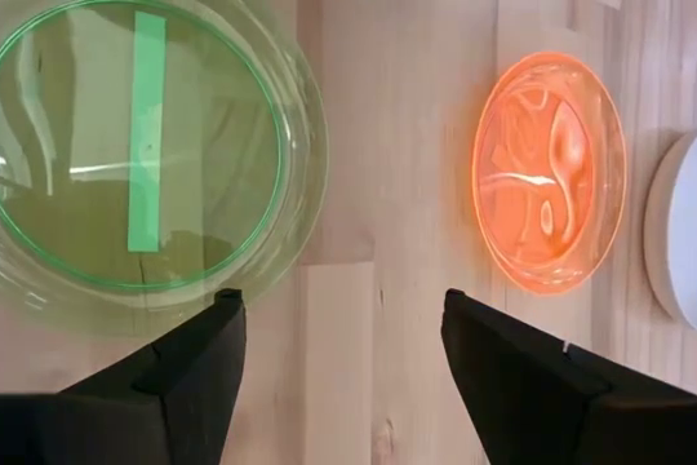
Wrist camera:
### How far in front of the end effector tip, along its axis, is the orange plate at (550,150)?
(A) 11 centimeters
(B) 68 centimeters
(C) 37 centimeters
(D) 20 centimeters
D

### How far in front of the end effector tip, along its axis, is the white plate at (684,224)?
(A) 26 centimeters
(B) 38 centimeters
A

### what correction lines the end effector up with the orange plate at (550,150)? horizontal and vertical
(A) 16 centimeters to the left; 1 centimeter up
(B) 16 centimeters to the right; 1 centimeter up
B

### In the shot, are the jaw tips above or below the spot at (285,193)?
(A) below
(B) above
A

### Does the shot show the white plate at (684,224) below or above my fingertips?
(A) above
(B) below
A

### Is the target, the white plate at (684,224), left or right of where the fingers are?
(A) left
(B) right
B

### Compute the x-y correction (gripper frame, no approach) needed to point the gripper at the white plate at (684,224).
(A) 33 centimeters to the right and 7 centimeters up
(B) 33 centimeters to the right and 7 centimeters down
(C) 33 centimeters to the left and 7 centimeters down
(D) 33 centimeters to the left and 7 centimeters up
B

